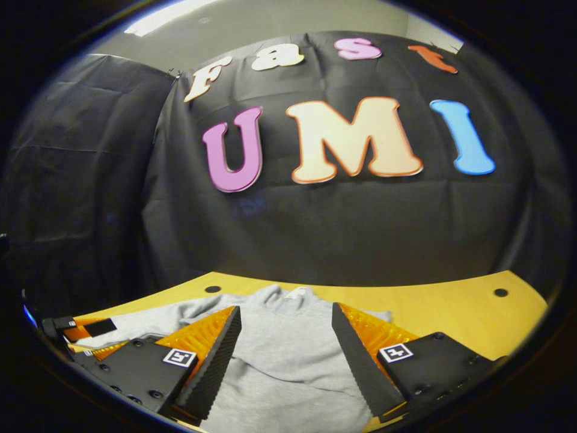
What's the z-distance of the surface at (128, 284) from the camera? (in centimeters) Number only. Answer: 64.4
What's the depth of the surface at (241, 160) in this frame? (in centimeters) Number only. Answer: 60.3
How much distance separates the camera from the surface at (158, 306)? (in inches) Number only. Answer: 15.6
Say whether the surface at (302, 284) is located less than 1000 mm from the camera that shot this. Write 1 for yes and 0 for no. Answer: 1
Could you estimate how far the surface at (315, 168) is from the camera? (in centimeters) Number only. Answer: 52.5
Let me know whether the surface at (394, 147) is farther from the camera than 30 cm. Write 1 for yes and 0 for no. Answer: 1
